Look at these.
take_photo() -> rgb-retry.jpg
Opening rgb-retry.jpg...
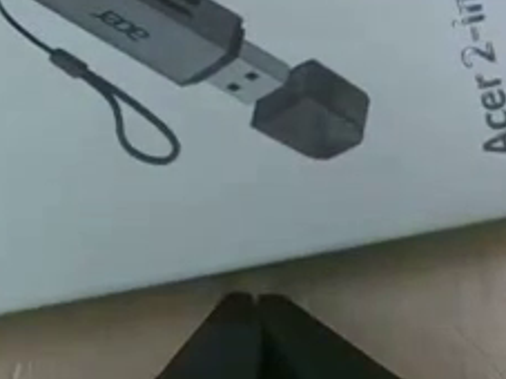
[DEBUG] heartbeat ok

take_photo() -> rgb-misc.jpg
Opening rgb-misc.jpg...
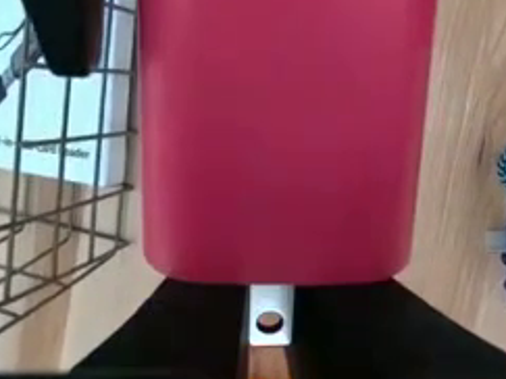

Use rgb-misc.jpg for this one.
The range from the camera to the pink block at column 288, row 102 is 7.2 centimeters.
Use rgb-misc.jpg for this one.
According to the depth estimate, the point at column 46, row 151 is 29.9 centimeters from the camera.
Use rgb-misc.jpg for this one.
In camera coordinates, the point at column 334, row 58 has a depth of 7.0 centimeters.
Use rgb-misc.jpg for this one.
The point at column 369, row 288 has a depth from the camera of 8.1 centimeters.
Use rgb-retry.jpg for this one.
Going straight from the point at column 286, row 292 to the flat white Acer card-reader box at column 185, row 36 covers 4.2 centimeters.
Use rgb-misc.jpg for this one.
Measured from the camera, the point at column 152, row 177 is 7.6 centimeters away.
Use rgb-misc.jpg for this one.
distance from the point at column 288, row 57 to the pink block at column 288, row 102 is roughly 0.5 centimeters
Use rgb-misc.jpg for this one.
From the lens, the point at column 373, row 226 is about 7.9 centimeters away.
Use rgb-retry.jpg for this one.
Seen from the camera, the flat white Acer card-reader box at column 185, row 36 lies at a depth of 10.4 centimeters.
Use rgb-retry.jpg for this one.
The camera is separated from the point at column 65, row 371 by 11.6 centimeters.
